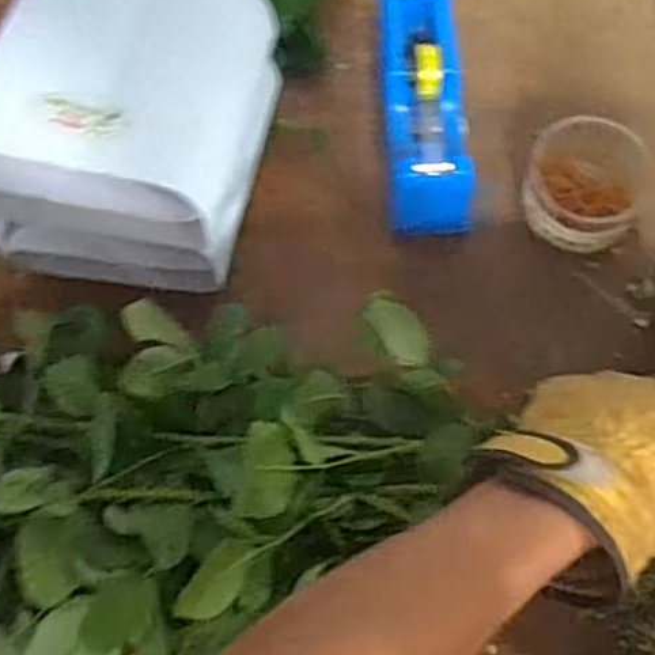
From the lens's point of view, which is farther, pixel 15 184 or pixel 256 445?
pixel 15 184

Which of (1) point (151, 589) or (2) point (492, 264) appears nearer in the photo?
(1) point (151, 589)

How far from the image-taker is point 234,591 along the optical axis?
448 mm

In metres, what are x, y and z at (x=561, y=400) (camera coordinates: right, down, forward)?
(0.131, 0.040, 0.458)

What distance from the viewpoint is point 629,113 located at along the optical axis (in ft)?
2.433

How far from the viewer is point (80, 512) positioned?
483 millimetres

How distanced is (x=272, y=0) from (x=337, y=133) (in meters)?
0.127

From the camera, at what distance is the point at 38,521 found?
468 millimetres

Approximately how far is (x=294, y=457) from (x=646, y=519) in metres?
0.185

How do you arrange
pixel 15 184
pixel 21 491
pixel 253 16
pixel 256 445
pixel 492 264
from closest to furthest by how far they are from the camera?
pixel 256 445, pixel 21 491, pixel 15 184, pixel 253 16, pixel 492 264

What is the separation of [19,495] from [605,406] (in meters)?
0.325

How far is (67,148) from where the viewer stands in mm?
572

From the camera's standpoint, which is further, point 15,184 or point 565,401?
point 15,184

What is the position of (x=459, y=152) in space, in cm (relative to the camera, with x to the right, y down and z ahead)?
(10.6, -14.0, 65.6)

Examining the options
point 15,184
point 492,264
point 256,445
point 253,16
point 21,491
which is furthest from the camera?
point 492,264

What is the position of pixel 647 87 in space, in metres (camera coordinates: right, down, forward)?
(0.298, -0.223, 0.747)

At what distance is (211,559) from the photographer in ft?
1.446

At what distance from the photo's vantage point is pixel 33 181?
0.575 meters

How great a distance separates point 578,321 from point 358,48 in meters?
0.330

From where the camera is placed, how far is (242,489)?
1.454 ft

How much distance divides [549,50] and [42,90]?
0.466 m

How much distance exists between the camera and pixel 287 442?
0.458 meters

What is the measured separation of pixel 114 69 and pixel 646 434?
431 mm
